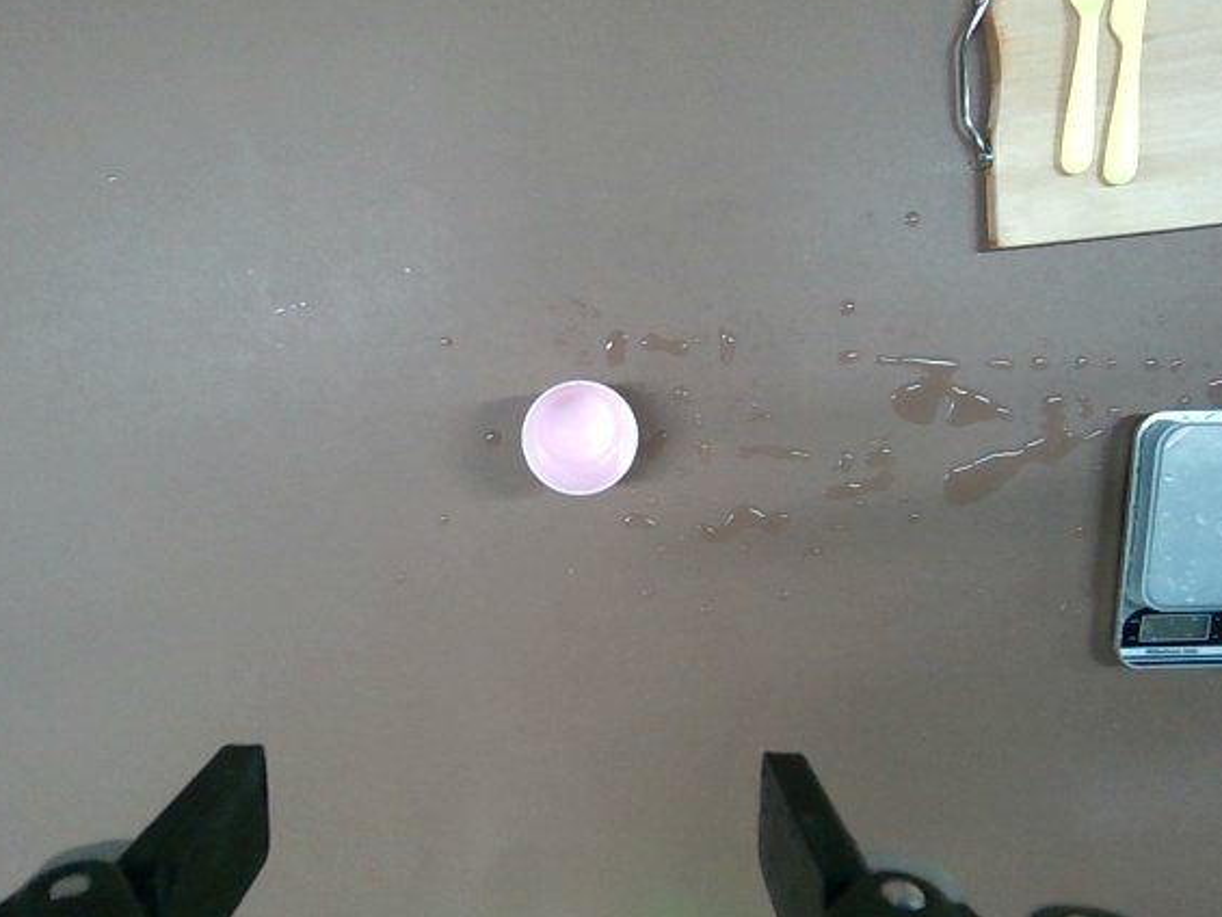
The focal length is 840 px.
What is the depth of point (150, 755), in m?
0.689
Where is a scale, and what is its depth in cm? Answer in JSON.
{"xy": [1184, 615], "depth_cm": 63.9}
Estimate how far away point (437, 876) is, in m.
0.710
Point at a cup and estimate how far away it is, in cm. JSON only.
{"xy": [578, 435], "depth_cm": 60.6}
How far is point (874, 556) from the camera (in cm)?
66.1
